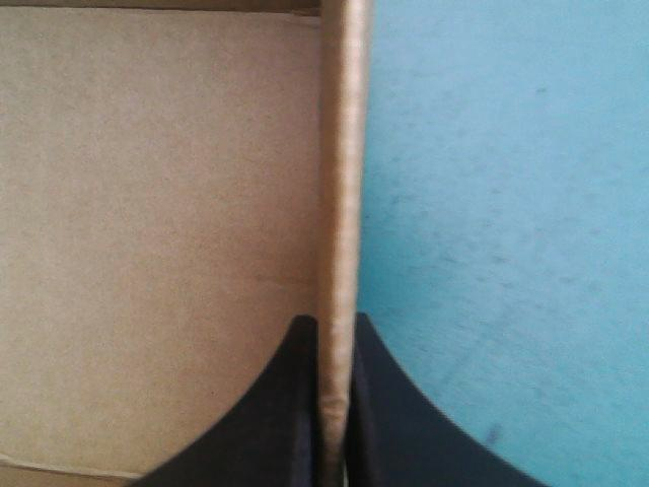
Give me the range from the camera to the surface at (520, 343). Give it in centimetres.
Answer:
Around 21.3 cm
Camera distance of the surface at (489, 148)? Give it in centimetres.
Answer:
Around 20.7 cm
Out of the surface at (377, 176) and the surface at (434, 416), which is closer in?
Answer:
The surface at (434, 416)
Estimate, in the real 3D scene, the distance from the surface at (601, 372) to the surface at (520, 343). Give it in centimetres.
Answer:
Around 3.5 cm
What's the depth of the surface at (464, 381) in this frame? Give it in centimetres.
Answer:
Around 21.5 cm
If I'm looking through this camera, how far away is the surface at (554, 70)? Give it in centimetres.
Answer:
Around 20.3 cm
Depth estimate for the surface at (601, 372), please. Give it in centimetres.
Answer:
Around 21.2 cm
